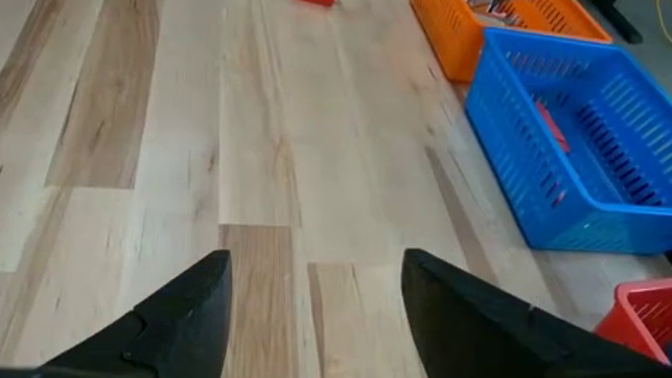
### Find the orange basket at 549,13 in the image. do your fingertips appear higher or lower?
lower

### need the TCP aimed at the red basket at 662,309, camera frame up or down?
down

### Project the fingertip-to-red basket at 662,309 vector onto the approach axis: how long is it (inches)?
2.8

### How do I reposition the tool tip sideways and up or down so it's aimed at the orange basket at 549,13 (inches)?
right by 8.4 / up by 2.3

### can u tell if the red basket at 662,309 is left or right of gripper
right

